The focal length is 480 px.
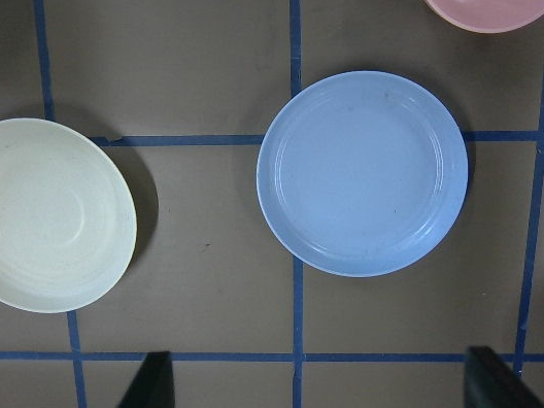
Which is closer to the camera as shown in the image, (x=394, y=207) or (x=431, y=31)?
(x=431, y=31)

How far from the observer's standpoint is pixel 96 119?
47.4cm

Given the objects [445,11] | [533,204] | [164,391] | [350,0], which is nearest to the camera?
[164,391]

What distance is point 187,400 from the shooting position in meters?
0.552

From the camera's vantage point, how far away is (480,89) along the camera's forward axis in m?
0.449

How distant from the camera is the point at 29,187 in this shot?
19.23 inches

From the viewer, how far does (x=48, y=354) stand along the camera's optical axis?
0.547 meters

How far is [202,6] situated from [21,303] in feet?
1.163

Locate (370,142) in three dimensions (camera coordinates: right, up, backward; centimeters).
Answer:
(9.7, 6.0, -46.4)

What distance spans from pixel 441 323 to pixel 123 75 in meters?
0.416

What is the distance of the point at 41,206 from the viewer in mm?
493

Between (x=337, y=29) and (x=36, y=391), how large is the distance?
518 millimetres

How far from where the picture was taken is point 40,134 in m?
0.461

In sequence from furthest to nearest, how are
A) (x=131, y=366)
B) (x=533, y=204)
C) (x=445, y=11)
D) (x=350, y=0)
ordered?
(x=131, y=366)
(x=533, y=204)
(x=350, y=0)
(x=445, y=11)

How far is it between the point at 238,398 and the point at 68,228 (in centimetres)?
26.4

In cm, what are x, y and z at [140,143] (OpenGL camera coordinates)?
(-13.1, 6.0, -47.8)

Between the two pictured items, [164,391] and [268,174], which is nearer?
[164,391]

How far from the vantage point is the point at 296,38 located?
447 millimetres

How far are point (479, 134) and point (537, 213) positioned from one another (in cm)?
10.3

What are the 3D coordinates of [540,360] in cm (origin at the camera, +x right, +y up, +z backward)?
(29.2, -17.0, -51.6)

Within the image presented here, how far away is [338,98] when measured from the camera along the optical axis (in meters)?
0.449

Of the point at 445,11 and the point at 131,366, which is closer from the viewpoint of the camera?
the point at 445,11

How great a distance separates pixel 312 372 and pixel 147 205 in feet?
0.842
